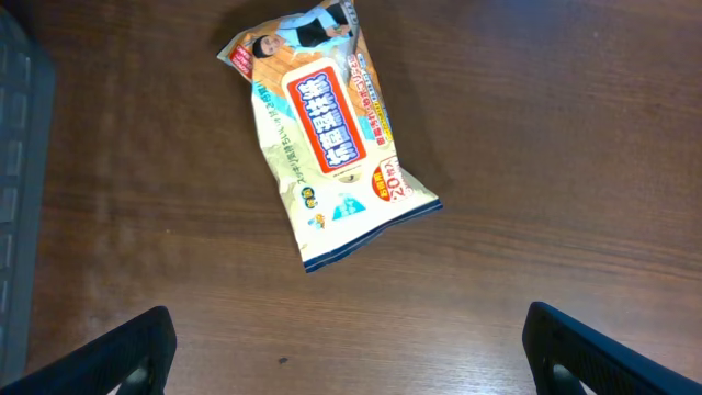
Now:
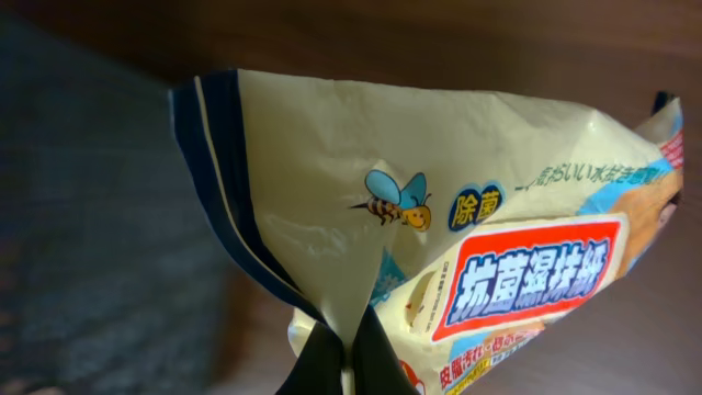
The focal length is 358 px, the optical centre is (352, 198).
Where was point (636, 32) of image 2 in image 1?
out of view
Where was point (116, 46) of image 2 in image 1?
out of view
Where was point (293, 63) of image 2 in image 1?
out of view
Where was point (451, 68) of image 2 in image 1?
out of view
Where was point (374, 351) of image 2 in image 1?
on the gripper
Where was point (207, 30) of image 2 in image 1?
out of view
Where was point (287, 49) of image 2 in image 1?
out of view
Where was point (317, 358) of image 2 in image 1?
on the gripper
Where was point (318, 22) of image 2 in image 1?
out of view
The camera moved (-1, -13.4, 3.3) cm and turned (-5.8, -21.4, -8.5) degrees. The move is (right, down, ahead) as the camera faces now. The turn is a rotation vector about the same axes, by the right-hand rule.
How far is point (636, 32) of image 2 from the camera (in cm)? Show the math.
In image 1: out of view, so can't triangulate
Estimated depth ≈ 25.0 cm
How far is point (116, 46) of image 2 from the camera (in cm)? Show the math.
In image 1: out of view, so can't triangulate
Estimated depth ≈ 38.5 cm
